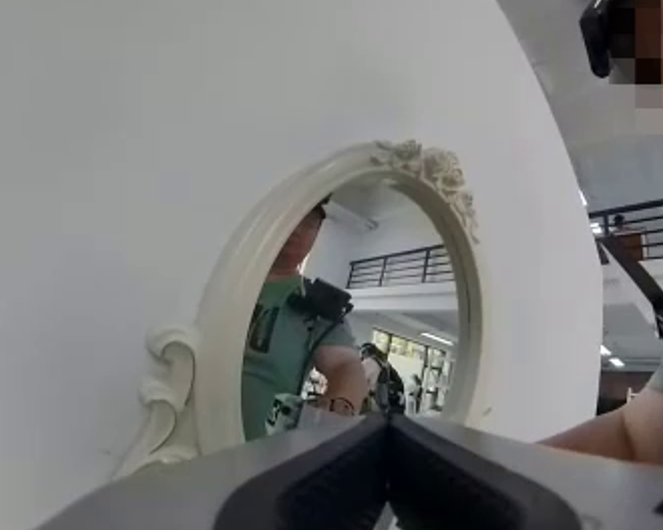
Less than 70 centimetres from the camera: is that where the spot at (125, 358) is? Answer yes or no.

Yes.

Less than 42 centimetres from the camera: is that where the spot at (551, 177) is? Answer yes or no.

No.

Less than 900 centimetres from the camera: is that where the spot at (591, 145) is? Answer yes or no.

Yes.

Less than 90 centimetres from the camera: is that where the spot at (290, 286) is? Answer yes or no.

Yes.

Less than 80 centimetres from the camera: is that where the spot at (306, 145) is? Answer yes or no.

Yes.

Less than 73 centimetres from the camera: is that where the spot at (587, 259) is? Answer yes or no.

No.

